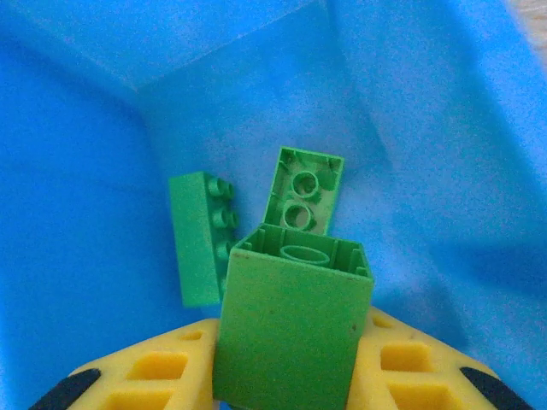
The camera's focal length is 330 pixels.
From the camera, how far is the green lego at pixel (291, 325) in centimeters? 7.1
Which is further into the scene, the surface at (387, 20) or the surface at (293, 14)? surface at (293, 14)
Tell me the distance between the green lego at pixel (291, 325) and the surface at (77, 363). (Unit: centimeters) 7.9
